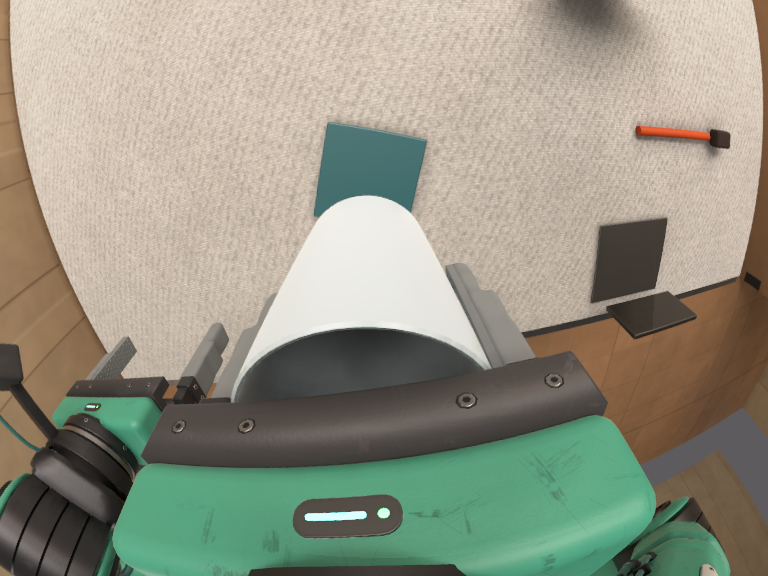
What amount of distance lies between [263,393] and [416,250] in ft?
0.239

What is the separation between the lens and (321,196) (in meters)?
0.439

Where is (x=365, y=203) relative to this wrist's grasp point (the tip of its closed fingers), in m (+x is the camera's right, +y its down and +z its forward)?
(-0.002, -0.046, 0.002)

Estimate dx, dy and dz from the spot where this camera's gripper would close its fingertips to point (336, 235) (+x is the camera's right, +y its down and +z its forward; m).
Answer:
(-0.010, -0.023, -0.039)

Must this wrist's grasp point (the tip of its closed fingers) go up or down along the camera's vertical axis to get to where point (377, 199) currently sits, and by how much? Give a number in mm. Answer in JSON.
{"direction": "up", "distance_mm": 51}

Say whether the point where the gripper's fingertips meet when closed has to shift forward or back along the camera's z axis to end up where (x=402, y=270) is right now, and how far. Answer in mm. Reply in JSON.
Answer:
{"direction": "back", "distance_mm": 67}

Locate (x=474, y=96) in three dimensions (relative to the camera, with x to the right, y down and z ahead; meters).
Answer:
(0.118, -0.249, 0.389)

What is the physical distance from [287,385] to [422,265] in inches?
2.73

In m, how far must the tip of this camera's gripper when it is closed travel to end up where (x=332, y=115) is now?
0.327

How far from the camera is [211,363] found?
0.241 metres

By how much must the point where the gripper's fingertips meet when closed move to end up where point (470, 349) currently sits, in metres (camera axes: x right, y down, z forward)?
(0.027, 0.010, -0.088)

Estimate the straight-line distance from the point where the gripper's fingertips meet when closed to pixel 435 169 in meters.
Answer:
0.325

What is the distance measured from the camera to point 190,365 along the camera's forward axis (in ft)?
0.735

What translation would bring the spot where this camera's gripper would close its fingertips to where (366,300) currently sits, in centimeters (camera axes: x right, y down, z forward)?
(0.3, -0.1, -8.6)

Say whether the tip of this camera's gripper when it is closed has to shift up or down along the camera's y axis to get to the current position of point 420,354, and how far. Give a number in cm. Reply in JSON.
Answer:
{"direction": "down", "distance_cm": 2.7}

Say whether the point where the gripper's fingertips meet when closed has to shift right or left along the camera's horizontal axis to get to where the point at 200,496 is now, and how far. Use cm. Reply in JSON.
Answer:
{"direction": "left", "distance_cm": 3.0}

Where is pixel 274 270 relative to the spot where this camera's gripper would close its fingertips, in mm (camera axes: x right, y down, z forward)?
(-156, -30, 331)

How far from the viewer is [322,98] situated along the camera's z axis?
1.263ft

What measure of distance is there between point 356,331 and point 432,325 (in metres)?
0.118

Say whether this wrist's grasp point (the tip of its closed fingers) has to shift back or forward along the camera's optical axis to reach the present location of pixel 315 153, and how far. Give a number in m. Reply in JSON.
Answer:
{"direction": "forward", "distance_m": 0.254}
